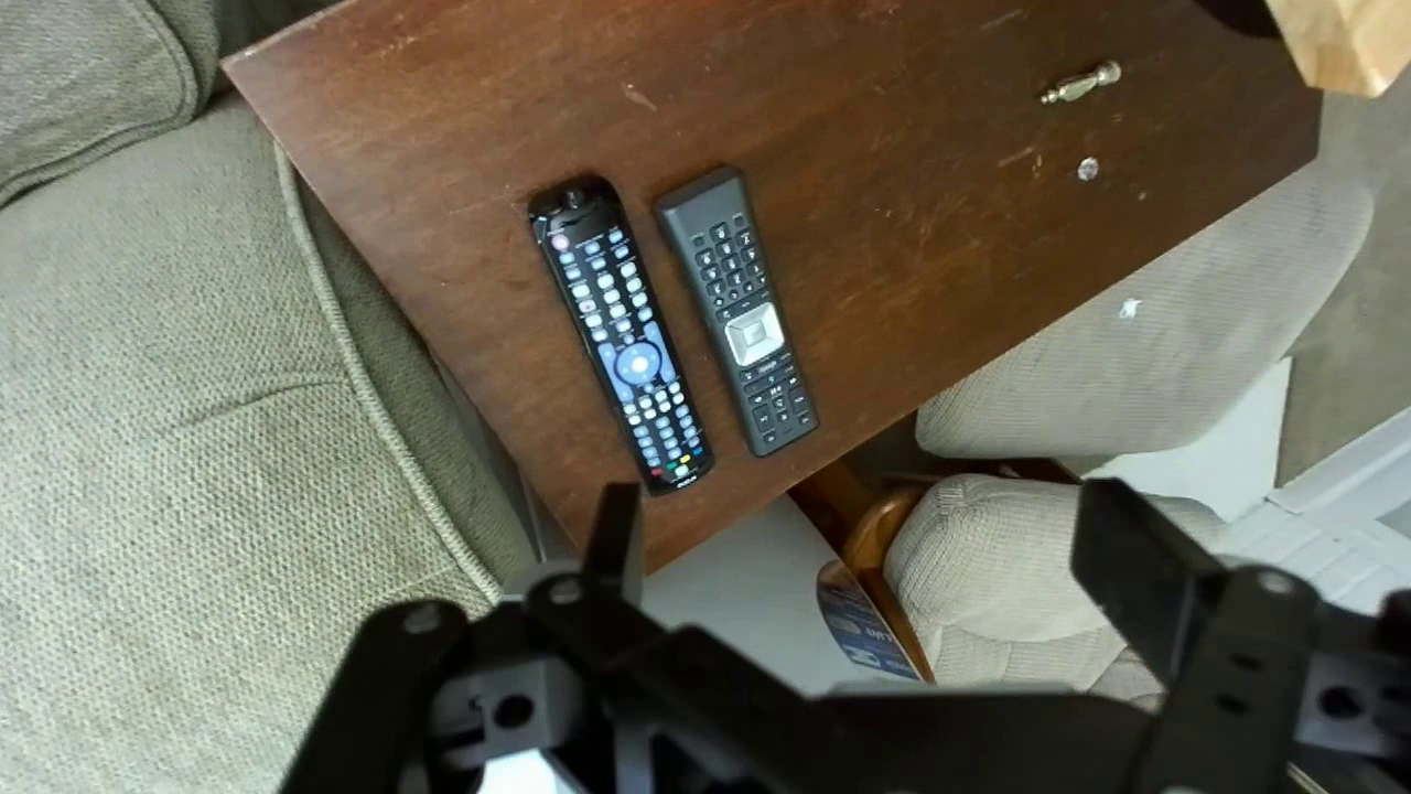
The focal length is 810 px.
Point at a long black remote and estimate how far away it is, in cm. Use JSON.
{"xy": [585, 238], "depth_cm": 42.0}
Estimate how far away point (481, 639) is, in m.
0.113
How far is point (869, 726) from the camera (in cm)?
8.9
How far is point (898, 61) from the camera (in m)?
0.467
